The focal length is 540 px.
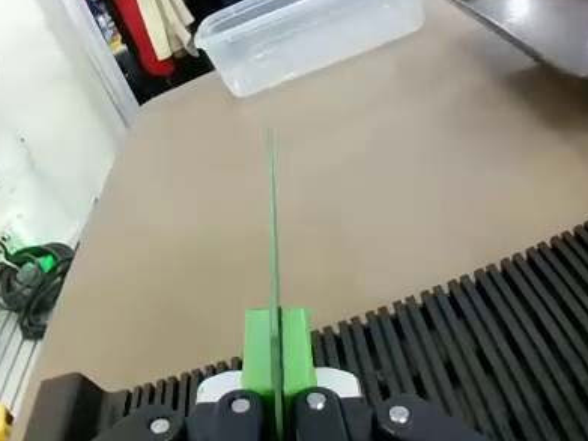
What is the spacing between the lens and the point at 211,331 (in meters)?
0.35

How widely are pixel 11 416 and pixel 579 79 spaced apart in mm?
635

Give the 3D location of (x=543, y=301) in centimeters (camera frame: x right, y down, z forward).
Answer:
(12.4, 4.1, 24.8)

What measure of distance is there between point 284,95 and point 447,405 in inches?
20.86

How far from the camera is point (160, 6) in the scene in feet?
5.97

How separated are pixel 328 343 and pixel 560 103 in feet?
0.99

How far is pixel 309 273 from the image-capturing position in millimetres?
359

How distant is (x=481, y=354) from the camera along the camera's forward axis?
24.0 centimetres

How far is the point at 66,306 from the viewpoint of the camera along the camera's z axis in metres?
0.45

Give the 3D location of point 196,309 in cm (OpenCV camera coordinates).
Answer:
(-6.8, 6.3, 37.2)

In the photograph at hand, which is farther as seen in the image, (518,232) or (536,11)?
(536,11)

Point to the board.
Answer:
(272, 244)

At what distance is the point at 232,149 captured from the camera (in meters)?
0.60

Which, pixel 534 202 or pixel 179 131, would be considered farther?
pixel 179 131

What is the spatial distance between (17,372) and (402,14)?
0.70 meters

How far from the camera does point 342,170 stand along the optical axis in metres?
0.46

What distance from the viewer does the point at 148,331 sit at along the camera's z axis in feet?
1.22

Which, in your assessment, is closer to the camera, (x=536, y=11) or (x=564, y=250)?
(x=564, y=250)
